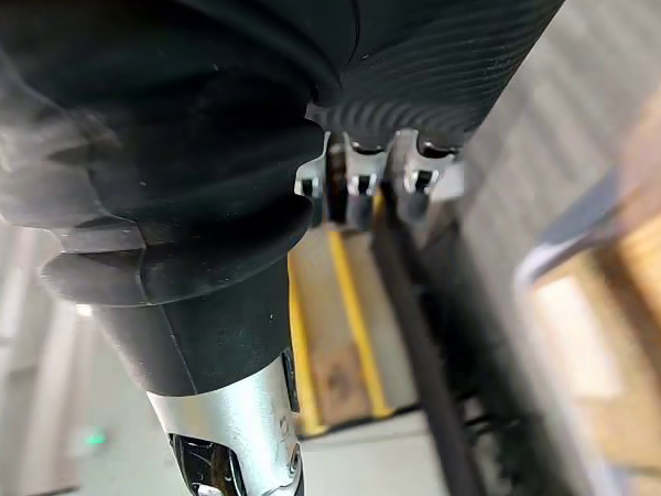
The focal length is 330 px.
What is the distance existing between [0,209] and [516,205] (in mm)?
1057

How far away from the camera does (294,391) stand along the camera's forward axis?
0.09 meters

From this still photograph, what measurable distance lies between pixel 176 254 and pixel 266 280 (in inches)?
0.77

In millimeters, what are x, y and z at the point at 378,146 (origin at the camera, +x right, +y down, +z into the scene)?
(16, -34, 115)

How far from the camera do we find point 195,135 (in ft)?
0.16

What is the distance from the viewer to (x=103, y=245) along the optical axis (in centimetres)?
5.3

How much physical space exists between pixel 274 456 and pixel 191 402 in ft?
0.10

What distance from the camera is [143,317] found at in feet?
0.19

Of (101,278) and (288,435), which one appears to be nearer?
(101,278)

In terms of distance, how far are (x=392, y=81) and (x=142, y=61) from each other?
0.05 metres

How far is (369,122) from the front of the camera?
8.9cm

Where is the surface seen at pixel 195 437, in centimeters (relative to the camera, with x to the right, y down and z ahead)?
(-3.1, 4.3, 7.3)

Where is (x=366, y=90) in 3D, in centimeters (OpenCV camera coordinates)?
(0.8, -3.3, 7.3)

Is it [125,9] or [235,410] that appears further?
[235,410]

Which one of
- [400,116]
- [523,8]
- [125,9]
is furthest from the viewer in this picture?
[400,116]

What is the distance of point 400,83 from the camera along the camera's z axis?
0.07 m

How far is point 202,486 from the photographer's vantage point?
0.08 m

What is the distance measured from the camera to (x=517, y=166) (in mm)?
912

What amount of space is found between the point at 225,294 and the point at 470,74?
6.8 cm

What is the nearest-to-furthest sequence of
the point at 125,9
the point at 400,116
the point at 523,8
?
the point at 125,9 → the point at 523,8 → the point at 400,116

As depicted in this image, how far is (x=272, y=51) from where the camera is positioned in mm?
49

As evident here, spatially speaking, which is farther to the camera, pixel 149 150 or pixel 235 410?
pixel 235 410

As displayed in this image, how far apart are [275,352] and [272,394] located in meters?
0.01
